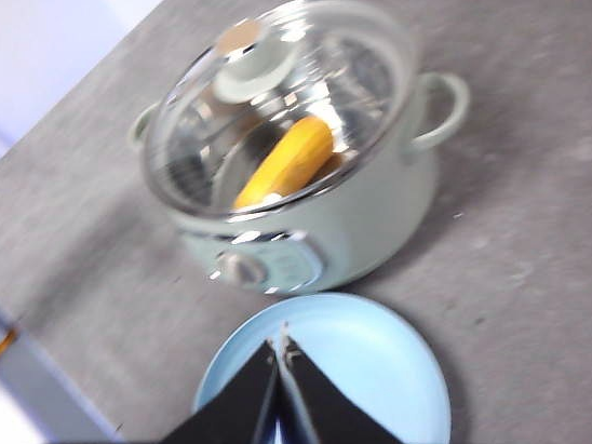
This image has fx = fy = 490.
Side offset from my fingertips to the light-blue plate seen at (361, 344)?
67 mm right.
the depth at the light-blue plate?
Approximately 400 mm.
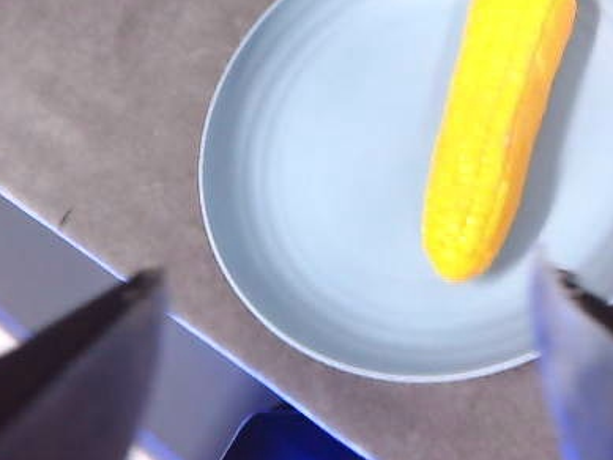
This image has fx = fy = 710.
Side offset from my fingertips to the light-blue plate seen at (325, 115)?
12 mm left.
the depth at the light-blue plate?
Approximately 325 mm.
